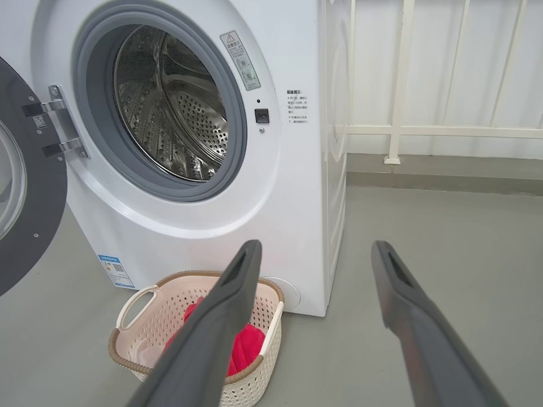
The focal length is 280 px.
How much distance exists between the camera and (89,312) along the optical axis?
79.6cm

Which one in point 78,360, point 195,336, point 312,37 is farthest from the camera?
point 78,360

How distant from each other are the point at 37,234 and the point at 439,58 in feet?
4.668

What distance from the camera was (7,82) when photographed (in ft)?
1.684

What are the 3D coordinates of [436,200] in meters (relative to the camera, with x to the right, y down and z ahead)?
(0.698, -0.015, 1.110)

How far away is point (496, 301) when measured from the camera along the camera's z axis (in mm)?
620

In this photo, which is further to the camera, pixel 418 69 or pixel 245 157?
pixel 418 69

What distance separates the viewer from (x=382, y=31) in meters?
1.145

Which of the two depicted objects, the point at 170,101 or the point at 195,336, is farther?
the point at 170,101

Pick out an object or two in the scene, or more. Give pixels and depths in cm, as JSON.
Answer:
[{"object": "white railing", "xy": [483, 133], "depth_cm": 113.6}]

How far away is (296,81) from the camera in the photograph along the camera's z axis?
41.4 centimetres

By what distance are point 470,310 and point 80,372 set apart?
3.034 feet

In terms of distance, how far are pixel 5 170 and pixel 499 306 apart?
1070mm

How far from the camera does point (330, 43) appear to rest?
0.438 m

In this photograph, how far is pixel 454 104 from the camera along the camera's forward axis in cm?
115.8

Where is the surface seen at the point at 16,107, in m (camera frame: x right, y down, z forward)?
(-0.438, -0.164, 0.527)

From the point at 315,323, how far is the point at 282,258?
209mm

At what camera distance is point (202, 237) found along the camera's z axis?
0.623m
